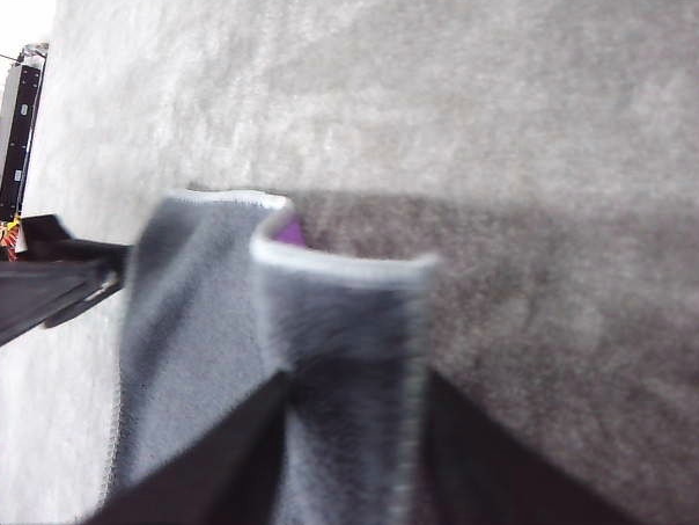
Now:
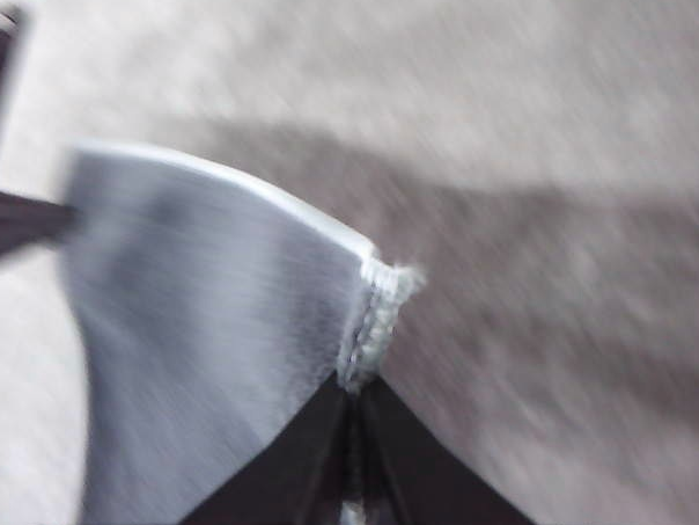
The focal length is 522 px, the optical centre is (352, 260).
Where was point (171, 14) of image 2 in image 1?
[158, 45]
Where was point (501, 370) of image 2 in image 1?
hidden
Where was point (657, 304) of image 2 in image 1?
[694, 386]
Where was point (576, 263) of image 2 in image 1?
[581, 323]
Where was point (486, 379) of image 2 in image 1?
hidden
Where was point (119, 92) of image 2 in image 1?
[119, 129]
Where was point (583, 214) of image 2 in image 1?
[586, 256]
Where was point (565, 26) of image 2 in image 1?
[548, 7]
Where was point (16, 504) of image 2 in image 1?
out of view
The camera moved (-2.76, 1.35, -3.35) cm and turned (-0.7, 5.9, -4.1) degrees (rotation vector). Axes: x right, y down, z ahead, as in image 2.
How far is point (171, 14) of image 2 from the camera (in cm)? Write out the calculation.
Same point in image 1: (158, 45)
Lens distortion: small
Without the rotation = (158, 45) rotated by (0.7, -5.9, 4.1) degrees = (110, 12)
Parallax in x = 110 - 171 = -61 px
Pixels from centre = 110 - 352 = -242 px
Depth = (focal length * move right - pixels from centre * move ahead) / parallax = (522 * (-2.76) - (-242) * (-3.35)) / (-61) = (-1440.72 - 810.7) / (-61) = -2251.42 / (-61) = 36.9 cm
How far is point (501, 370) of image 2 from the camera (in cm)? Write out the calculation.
Same point in image 1: hidden, so can't triangulate
Estimated depth ≈ 15.5 cm
